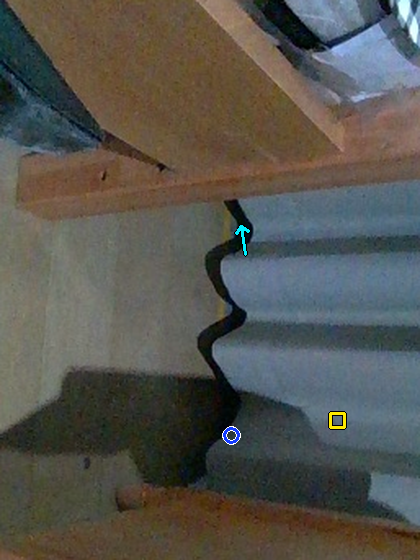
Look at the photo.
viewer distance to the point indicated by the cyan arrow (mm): 1174
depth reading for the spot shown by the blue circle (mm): 1018
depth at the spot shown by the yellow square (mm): 945
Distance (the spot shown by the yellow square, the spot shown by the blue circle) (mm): 175
